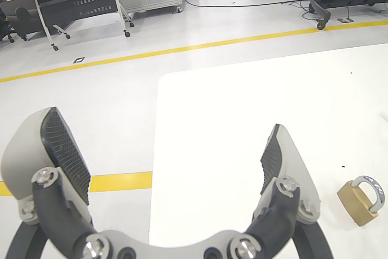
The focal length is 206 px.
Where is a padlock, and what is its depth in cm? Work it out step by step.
Location: (360, 203)
Edges: (351, 180), (375, 217)
Size in pixels = √((375 − 351)² + (217 − 180)²) = 44 px
Real size ≈ 4.6 cm
Distance from the camera = focal length × real size ÷ size in pixels = 206 × 4.6 ÷ 44 = 21.5 cm
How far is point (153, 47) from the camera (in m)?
2.309
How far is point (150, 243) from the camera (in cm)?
26.1
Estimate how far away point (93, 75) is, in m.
2.095
